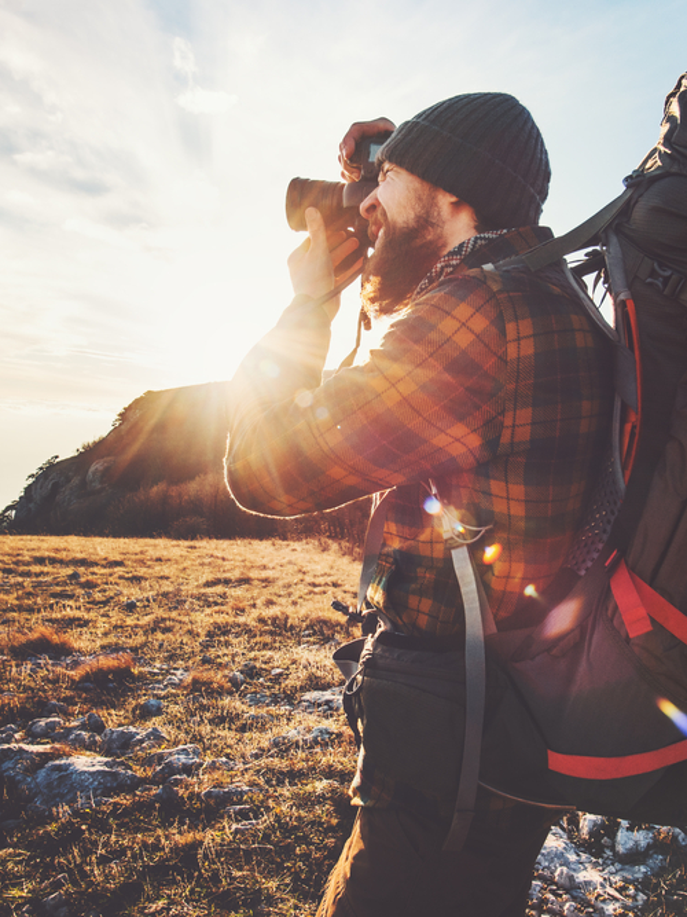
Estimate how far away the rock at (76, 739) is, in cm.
365.6
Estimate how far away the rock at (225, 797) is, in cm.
314.8
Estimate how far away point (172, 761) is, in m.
3.446
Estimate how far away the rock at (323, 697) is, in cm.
437.9
